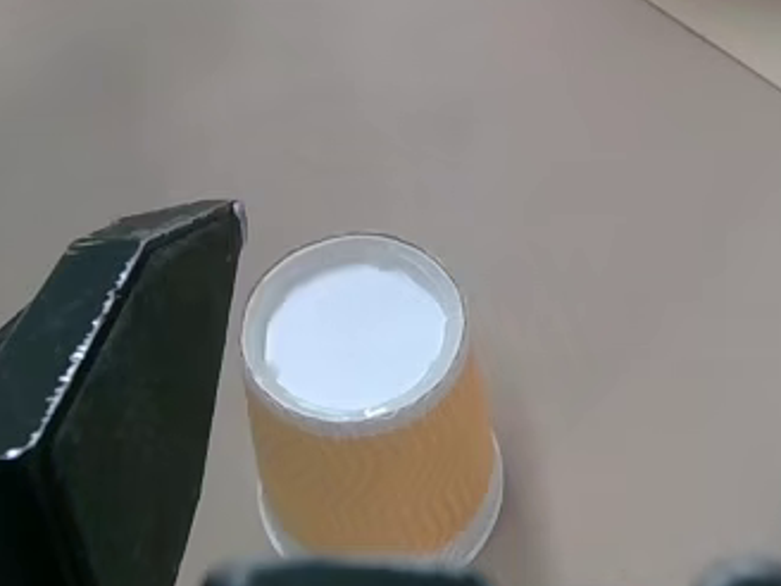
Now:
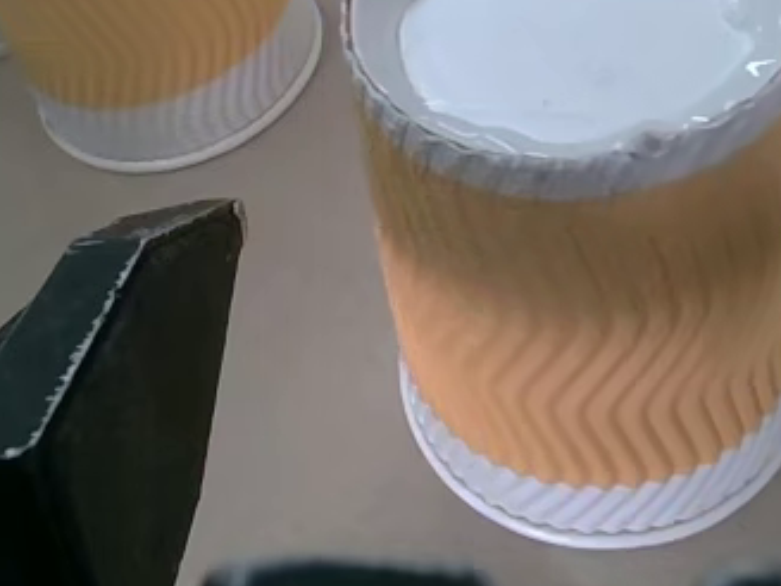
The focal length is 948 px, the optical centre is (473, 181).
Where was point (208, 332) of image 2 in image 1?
on the gripper
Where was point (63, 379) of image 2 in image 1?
on the gripper
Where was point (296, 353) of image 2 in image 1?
out of view
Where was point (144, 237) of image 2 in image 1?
on the gripper
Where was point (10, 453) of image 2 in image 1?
on the gripper
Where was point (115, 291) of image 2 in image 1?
on the gripper
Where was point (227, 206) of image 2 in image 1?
on the gripper
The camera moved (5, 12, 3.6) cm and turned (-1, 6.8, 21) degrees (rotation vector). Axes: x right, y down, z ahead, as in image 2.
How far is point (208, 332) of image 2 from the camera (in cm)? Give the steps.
Match in image 1: it moves with the camera, so can't triangulate
Estimated depth ≈ 9.2 cm
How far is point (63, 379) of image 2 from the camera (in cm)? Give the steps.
Match in image 1: it moves with the camera, so can't triangulate
Estimated depth ≈ 6.2 cm
